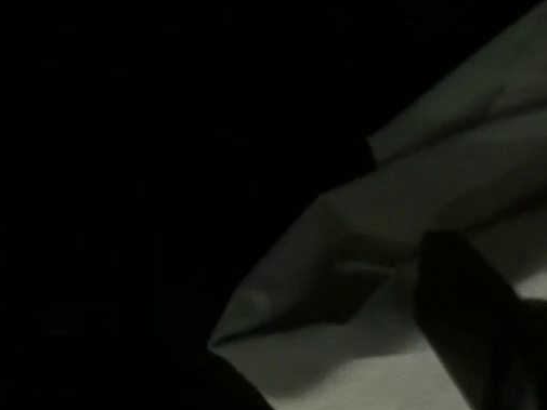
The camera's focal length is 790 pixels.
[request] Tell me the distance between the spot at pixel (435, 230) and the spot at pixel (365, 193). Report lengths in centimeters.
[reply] Estimated: 2.2 centimeters.
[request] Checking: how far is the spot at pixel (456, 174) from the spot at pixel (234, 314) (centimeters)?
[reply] Approximately 5.7 centimeters.
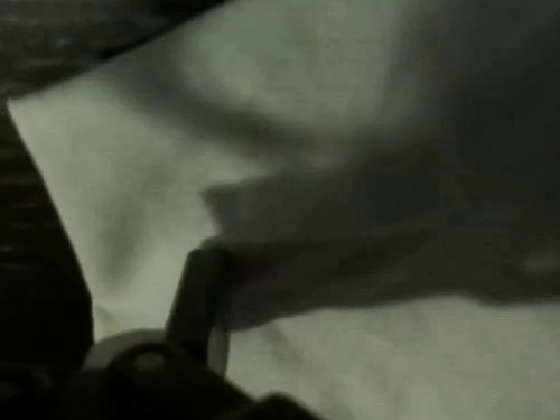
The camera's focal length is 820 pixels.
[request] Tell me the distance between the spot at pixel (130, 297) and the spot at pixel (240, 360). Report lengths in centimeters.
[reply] Estimated: 2.7 centimeters.
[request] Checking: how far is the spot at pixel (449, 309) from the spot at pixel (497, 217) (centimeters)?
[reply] Approximately 2.4 centimeters.
